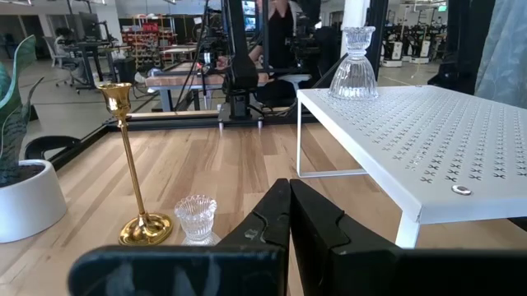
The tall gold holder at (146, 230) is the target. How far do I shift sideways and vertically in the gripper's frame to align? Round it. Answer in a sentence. The alignment correction needed for the tall gold holder at (146, 230) in gripper coordinates is 6 inches left and 6 inches down.
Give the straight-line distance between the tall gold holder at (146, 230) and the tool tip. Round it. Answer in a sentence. Right now, the tall gold holder at (146, 230) is 12 inches from the gripper tips.
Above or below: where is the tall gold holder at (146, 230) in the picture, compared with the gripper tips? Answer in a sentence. The tall gold holder at (146, 230) appears below the gripper tips in the picture.
